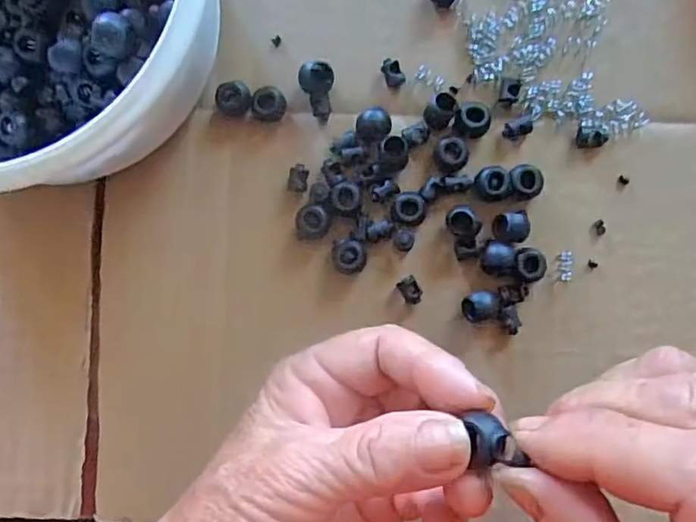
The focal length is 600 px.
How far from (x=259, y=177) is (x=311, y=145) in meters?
0.03

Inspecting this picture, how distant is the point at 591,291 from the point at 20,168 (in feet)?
0.76

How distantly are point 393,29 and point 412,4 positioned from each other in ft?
0.05

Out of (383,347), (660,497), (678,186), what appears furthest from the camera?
(678,186)

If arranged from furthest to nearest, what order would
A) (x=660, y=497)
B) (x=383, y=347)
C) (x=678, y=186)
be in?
(x=678, y=186) → (x=383, y=347) → (x=660, y=497)

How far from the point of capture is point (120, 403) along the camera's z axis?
27.7 cm

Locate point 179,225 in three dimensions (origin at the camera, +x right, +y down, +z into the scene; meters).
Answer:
(-0.078, -0.016, 0.276)

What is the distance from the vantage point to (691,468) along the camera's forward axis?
129mm

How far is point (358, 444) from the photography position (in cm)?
17.2

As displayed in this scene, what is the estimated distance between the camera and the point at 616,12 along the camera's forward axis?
10.47 inches

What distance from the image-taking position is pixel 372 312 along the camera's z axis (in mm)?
271

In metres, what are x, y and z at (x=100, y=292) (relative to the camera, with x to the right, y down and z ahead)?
(-0.115, 0.015, 0.277)

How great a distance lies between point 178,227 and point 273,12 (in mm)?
107

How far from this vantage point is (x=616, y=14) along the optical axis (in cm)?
26.6

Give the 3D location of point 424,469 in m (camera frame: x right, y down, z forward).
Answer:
(0.021, 0.057, 0.163)

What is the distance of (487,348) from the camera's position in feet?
0.88

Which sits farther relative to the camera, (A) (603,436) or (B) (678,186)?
(B) (678,186)

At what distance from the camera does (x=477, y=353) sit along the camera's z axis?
0.27 meters

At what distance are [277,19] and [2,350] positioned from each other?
0.20m

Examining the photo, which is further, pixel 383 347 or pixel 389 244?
pixel 389 244

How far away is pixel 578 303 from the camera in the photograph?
0.27 meters

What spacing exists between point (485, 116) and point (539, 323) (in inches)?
3.74
